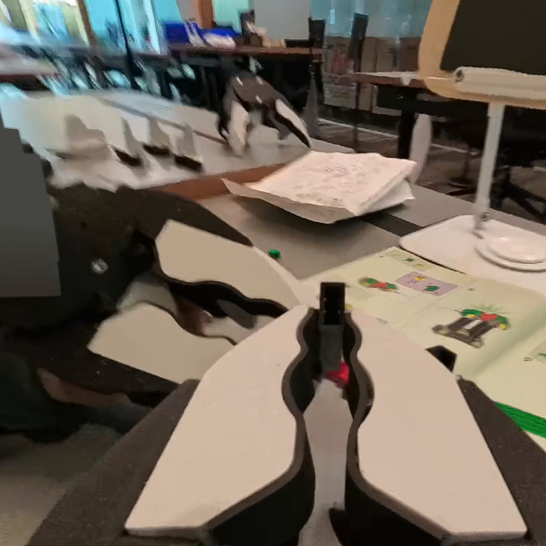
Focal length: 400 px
- Need depth of the point at (60,454) from the camera. Use millimeters.
- 229 mm
- Compute the depth of the point at (451,229) in camera coordinates. Use millimeters.
- 492 mm
- Camera-to-point at (78,85) range (millimeters)?
- 5874 mm
- What's the depth of the point at (239,277) in this frame (millimeters)?
- 178 mm
- Determine the additional camera distance of the point at (138,102) over the point at (506,257). Use millimeters.
- 1020 mm
